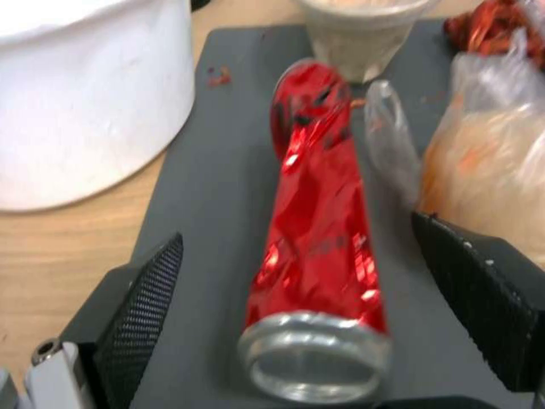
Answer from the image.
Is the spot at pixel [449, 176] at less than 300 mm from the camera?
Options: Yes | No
Yes

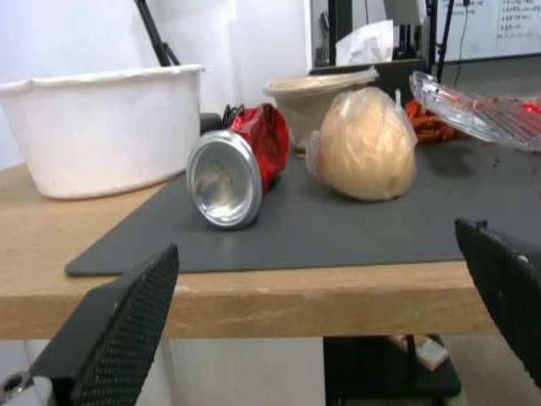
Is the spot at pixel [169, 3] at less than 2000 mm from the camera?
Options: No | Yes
Yes

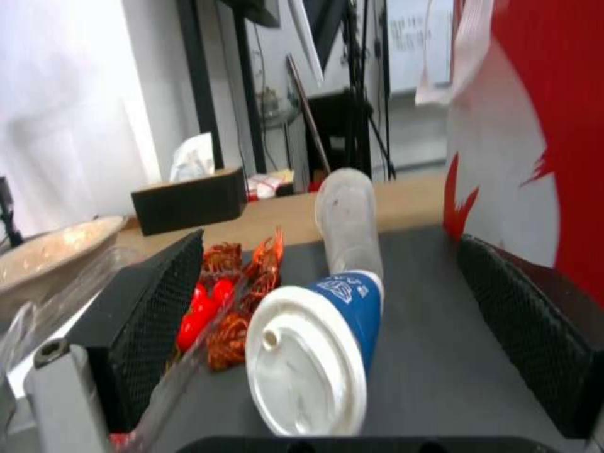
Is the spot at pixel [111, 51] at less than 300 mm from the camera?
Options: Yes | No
No

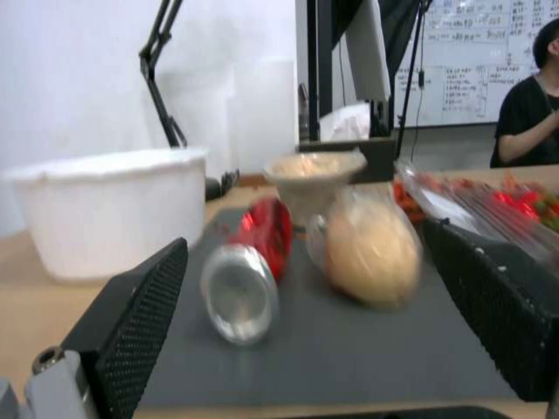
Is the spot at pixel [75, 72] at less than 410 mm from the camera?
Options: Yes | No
No

